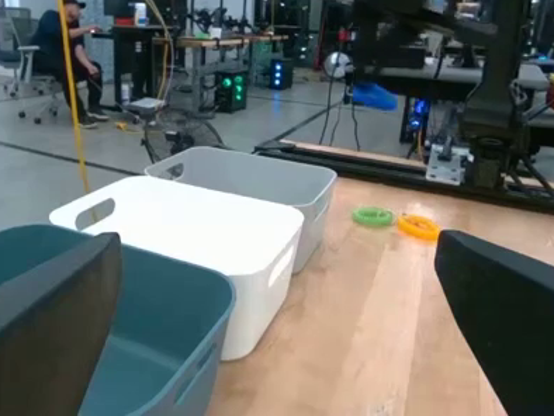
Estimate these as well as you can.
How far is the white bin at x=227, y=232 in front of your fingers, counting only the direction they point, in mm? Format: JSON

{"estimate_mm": 297}

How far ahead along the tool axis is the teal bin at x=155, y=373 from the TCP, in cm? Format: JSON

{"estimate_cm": 15.5}

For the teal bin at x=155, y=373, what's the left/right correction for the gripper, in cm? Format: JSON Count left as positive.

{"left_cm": 6.5}

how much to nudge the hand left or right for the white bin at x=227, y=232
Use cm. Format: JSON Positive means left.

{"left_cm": 1.7}

